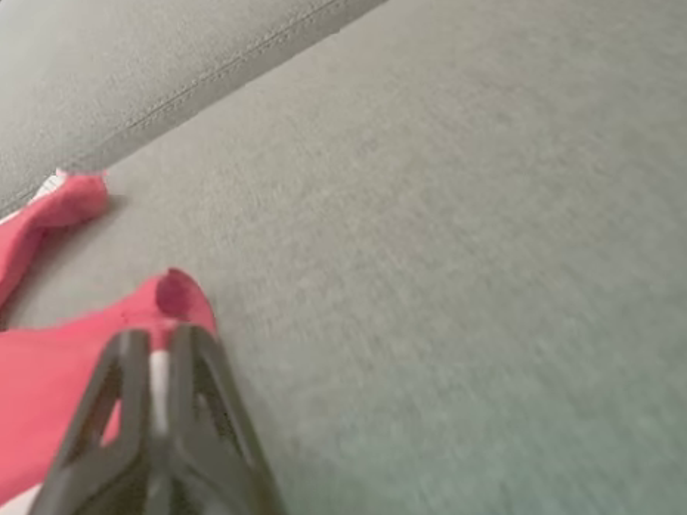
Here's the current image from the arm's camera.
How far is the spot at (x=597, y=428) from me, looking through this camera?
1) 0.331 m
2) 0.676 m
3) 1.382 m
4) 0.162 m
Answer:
4
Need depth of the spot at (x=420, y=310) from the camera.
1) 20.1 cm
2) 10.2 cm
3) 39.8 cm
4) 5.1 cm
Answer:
1
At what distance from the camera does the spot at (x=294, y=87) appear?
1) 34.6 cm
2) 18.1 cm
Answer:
1
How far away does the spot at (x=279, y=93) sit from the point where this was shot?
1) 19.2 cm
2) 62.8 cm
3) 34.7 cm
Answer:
3
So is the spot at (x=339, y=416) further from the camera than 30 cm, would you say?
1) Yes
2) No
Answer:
2
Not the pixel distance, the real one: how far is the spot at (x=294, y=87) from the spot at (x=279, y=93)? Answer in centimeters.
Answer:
0.7 cm
